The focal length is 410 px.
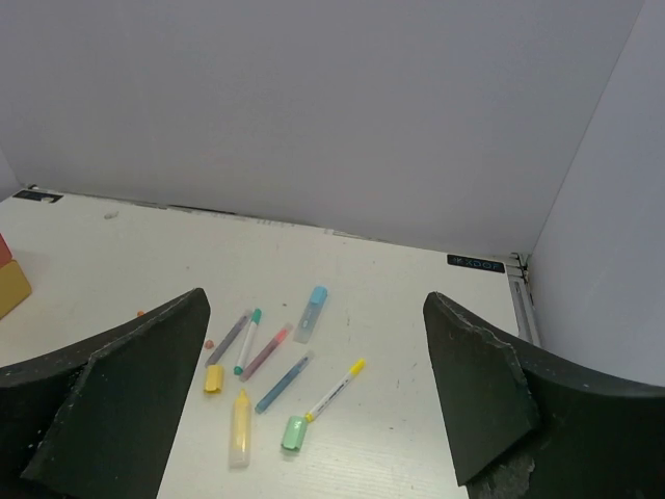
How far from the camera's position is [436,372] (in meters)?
0.135

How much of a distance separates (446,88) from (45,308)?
758mm

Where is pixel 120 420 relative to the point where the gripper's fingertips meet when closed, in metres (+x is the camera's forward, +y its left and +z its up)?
(-0.060, 0.041, -0.020)

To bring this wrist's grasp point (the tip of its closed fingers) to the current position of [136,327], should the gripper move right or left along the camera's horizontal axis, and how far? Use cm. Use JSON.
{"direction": "left", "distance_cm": 4.4}

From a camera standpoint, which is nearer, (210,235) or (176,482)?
(176,482)

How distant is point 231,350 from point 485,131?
563 mm

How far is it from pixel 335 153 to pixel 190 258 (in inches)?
13.49

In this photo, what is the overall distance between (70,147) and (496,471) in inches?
42.11

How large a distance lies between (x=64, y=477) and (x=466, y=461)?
0.091 metres

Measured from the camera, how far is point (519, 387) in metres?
0.076

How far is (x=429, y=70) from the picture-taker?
66.6 centimetres

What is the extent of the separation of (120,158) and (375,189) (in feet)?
1.872

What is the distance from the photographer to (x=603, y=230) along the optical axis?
1.868 ft

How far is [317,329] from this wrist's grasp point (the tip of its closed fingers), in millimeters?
513

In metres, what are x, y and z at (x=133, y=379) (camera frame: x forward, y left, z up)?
(0.095, 0.047, -0.029)

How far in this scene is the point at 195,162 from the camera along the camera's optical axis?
0.868 m

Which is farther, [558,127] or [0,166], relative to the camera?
[0,166]

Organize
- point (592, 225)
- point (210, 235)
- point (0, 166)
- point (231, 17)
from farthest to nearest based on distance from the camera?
1. point (0, 166)
2. point (210, 235)
3. point (231, 17)
4. point (592, 225)

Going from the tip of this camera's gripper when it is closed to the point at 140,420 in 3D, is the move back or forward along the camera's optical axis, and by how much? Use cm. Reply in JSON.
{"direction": "back", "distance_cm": 5.0}

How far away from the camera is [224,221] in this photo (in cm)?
87.3

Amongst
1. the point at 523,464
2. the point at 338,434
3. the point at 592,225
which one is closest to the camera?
the point at 523,464

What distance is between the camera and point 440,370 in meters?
0.130

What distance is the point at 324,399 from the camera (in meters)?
0.553

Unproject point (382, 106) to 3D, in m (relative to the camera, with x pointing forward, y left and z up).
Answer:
(0.718, -0.088, 0.264)

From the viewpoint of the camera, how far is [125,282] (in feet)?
2.350

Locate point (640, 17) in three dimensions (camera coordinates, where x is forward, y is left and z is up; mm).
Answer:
(563, -429, 333)

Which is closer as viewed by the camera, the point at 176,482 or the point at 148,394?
the point at 148,394
